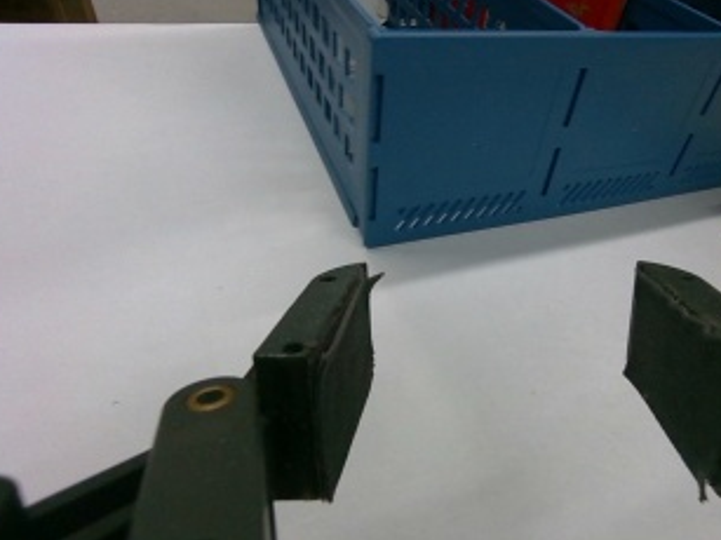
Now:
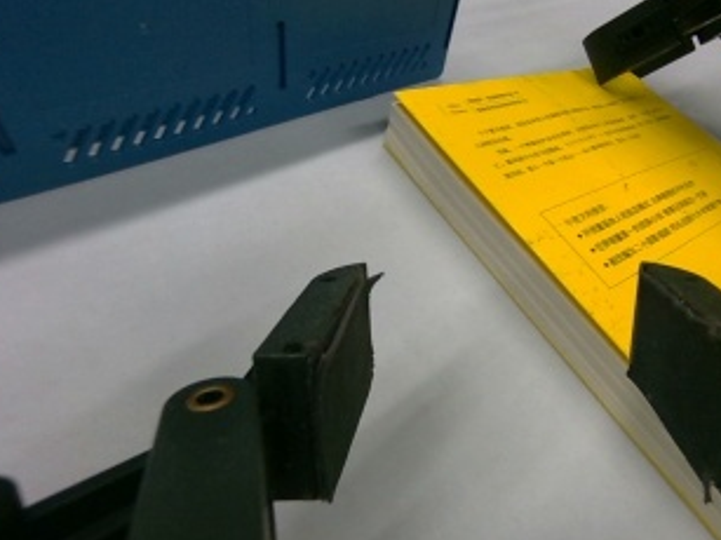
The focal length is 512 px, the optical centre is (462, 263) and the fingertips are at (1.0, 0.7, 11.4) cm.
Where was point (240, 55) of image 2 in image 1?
[662, 152]
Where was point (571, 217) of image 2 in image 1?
out of view
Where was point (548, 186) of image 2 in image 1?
out of view
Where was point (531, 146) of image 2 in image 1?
out of view
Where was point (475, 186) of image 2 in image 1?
out of view
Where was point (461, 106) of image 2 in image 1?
out of view
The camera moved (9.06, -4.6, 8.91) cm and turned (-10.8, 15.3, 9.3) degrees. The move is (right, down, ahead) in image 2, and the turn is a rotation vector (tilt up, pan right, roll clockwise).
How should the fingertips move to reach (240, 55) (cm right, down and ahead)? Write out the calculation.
Match in image 1: (662, 152)
Lens distortion: small
Without the rotation = (662, 152) rotated by (10.8, -15.3, -9.3) degrees = (496, 35)
Disparity in x = 496 − 240 = 256 px
Pixels from centre = 496 − 462 = 34 px
Depth = (focal length × move right − pixels from centre × move ahead) / disparity = (512 × 9.06 − 34 × 8.91) / 256 = (4638.72 − 302.94) / 256 = 4335.78 / 256 = 16.9 cm
Right of the camera = (x − centre x) × depth / focal length = (240 − 462) × 16.9 / 512 = -7.3 cm
Down from the camera = (y − centre y) × depth / focal length = (55 − 263) × 16.9 / 512 = -6.9 cm
Offset = (right, down, depth) − fingertips = (-7.3, -6.9, 16.9) − (1.0, 0.7, 11.4) = (-8.3, -7.6, 5.5) cm
Between the fingers? no
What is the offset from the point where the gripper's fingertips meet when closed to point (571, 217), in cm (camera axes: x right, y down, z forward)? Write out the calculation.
Match in image 1: out of view, so can't triangulate
Estimated depth ≈ 17.1 cm
Right of the camera = (x − centre x) × depth / focal length = (571 − 462) × 17.1 / 512 = 3.6 cm
Down from the camera = (y − centre y) × depth / focal length = (217 − 263) × 17.1 / 512 = -1.5 cm
Offset = (right, down, depth) − fingertips = (3.6, -1.5, 17.1) − (1.0, 0.7, 11.4) = (2.6, -2.2, 5.7) cm
Between the fingers? no
